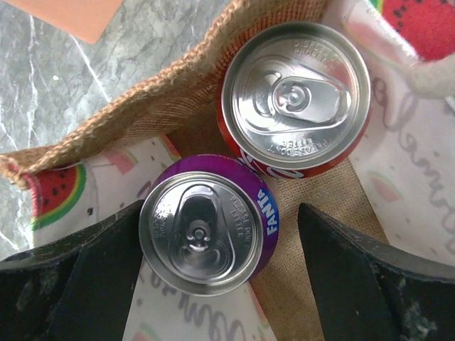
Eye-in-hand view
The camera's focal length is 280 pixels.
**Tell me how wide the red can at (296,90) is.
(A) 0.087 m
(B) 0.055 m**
B

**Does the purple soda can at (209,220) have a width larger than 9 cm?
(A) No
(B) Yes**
A

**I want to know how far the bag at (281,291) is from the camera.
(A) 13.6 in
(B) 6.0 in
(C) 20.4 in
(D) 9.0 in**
D

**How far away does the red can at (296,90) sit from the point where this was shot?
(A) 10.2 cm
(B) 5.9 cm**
A

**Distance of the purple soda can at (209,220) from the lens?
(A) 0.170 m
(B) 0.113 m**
B

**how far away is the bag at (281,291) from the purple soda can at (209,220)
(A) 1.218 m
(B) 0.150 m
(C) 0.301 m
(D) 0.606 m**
B

